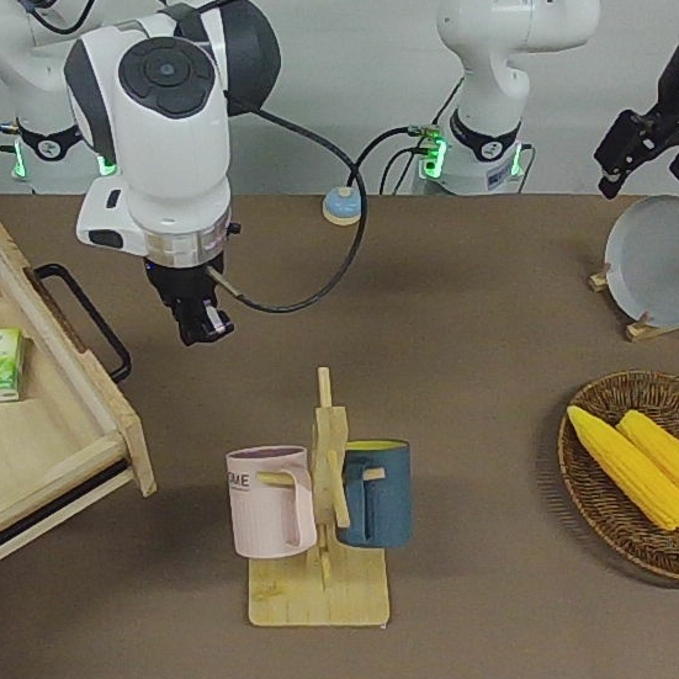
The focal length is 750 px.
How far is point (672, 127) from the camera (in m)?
0.71
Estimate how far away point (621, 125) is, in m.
0.71
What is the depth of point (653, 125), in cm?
71.0
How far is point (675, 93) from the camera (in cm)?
68.2
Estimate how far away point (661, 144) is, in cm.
72.3
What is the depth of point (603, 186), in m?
0.78
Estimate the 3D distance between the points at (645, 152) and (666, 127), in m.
0.03
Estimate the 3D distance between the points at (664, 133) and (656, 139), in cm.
0.9
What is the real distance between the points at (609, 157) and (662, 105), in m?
0.07
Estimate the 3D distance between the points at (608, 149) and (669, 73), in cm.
8.5
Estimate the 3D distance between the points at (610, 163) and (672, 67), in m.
0.10
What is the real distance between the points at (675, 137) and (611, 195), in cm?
8.3
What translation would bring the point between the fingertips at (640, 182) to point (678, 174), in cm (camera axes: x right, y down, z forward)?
4.3, -1.0, 0.5
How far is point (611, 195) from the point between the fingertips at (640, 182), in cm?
5.0
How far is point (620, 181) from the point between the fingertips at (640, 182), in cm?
5.7
